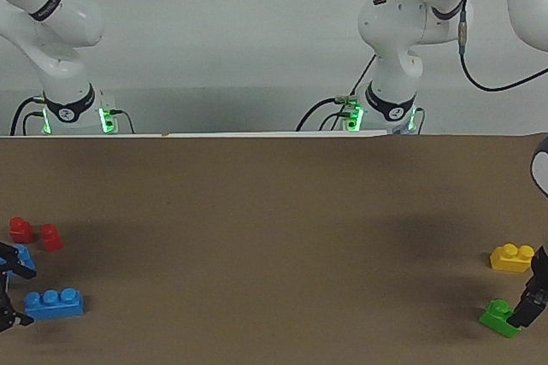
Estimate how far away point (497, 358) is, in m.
0.929
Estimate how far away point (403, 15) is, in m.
1.108
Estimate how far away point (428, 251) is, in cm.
105.8
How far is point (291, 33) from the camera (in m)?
1.737
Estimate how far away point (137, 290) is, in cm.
100.2
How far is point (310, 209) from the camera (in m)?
1.126
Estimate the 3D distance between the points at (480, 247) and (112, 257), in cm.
74.5
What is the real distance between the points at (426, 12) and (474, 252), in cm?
51.5
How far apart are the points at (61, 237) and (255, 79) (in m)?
1.088
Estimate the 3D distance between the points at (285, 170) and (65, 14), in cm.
56.3
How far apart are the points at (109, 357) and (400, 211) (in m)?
0.665
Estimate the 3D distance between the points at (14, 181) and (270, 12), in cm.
99.2
